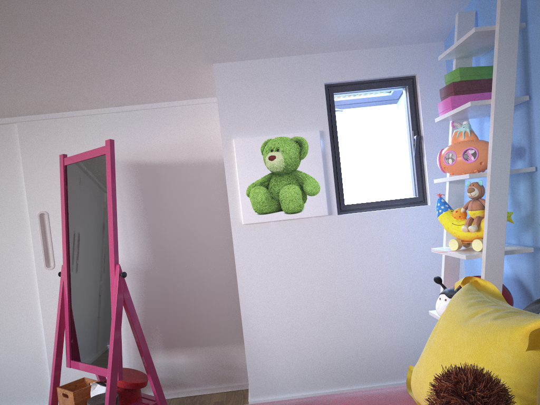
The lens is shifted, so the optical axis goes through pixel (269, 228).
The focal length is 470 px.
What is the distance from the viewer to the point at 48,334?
2.78m

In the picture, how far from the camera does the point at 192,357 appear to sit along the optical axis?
2.82 meters

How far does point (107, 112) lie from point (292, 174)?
1.18 m

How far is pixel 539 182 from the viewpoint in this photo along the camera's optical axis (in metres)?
1.77

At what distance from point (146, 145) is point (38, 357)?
143 centimetres

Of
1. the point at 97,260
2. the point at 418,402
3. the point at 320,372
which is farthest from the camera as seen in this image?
the point at 320,372

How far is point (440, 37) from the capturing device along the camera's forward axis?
2.40 meters

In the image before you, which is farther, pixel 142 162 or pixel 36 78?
pixel 142 162

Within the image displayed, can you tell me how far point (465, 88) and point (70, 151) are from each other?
84.5 inches

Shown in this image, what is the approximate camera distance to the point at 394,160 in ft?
8.25

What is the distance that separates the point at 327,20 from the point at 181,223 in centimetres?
138

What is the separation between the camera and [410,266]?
248cm

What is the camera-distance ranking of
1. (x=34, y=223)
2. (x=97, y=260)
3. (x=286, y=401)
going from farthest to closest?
(x=34, y=223)
(x=97, y=260)
(x=286, y=401)

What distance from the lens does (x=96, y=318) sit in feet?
7.62

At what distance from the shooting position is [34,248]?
9.04 ft

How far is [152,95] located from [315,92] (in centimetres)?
93

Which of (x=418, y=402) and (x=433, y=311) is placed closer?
(x=418, y=402)

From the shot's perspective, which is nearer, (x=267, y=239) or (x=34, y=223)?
(x=267, y=239)

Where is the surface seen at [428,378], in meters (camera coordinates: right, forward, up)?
(0.40, 1.17, -0.38)

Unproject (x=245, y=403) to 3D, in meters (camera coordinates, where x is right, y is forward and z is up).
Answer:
(-0.14, 2.63, -0.99)

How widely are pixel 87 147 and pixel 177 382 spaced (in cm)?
150

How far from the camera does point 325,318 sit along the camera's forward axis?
2.47 meters

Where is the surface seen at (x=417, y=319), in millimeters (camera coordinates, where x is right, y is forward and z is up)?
(789, 2491, -486)
